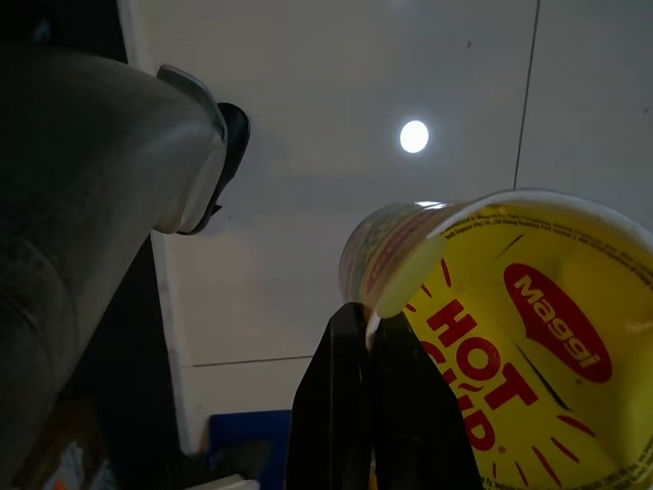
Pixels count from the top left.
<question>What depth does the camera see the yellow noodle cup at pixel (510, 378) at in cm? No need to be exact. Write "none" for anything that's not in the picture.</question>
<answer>About 13 centimetres.</answer>
